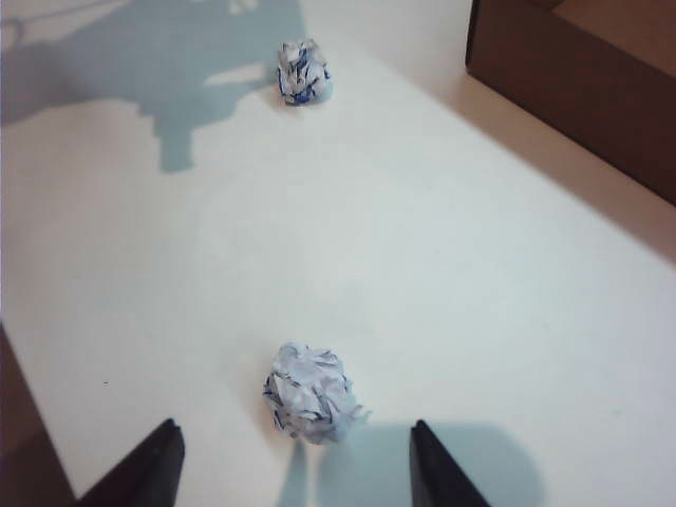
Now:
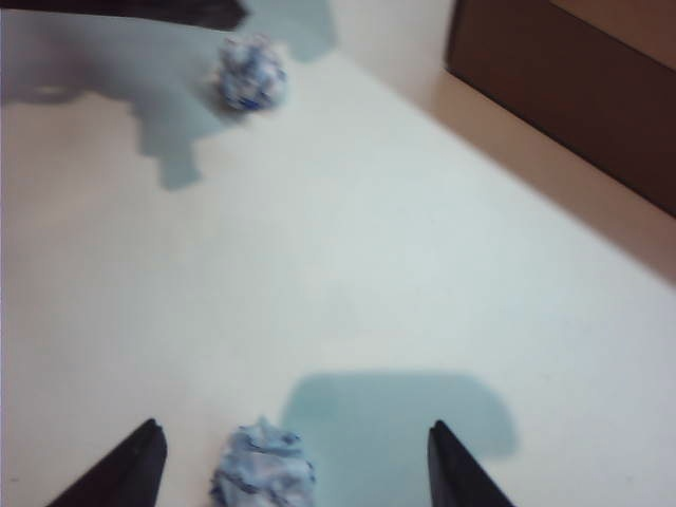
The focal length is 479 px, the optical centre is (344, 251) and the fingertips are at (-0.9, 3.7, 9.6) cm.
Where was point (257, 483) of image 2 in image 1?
[301, 381]
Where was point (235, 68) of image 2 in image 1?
[288, 66]
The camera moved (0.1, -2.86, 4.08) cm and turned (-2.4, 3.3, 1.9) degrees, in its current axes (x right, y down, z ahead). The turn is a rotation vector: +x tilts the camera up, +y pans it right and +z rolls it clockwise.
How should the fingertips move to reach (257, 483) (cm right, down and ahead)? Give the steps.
In image 1: (301, 381)
Lens distortion: small
Corrected for the turn = (301, 381) rotated by (2.4, -3.3, -1.9) degrees = (278, 362)
Shift in y = 362 - 483 = -121 px
Pixels from centre = 362 - 251 = 111 px
Depth = (focal length * move down - pixels from centre * move ahead) / shift = (479 * (-2.86) - 111 * 4.08) / (-121) = (-1369.94 - 452.88) / (-121) = -1822.82 / (-121) = 15.1 cm
Right of the camera = (x - centre x) * depth / focal length = (257 - 344) * 15.1 / 479 = -2.7 cm
Down from the camera = (y - centre y) * depth / focal length = (483 - 251) * 15.1 / 479 = 7.3 cm
Offset = (right, down, depth) - fingertips = (-2.7, 7.3, 15.1) - (-0.9, 3.7, 9.6) = (-1.8, 3.6, 5.5) cm
Would the fingertips close on that exact spot? no
